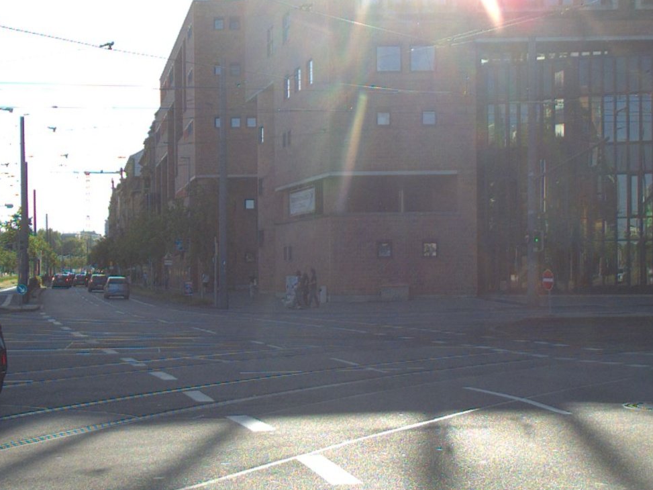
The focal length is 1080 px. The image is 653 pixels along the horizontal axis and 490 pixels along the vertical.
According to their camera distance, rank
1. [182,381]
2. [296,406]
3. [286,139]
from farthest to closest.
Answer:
1. [286,139]
2. [182,381]
3. [296,406]

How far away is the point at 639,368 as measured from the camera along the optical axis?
1665cm

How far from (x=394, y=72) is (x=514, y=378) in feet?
142

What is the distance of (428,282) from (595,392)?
4383 centimetres

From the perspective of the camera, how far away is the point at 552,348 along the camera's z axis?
21705 millimetres

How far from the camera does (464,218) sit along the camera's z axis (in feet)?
188

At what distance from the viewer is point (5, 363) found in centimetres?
1356

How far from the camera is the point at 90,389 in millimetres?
15234

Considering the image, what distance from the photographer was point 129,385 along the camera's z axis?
1581 centimetres

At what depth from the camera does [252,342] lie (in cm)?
2462

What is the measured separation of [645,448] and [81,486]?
480 centimetres

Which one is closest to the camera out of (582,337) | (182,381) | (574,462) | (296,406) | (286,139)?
(574,462)

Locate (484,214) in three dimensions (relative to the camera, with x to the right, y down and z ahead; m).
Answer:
(8.38, -1.53, 57.75)

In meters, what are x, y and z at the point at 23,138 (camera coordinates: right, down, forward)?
(-16.68, -5.58, 59.48)

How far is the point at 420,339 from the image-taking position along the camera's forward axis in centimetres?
2476

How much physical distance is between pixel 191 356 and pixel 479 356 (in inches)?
218

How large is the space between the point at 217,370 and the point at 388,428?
7420 millimetres

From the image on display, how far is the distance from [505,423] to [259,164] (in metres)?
62.8

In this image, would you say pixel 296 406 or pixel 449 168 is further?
pixel 449 168

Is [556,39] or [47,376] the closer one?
[47,376]

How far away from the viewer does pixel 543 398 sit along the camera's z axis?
42.9 ft

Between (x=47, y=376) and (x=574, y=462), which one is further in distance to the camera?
(x=47, y=376)

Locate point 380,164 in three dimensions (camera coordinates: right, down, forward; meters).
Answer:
(2.87, -4.05, 57.41)
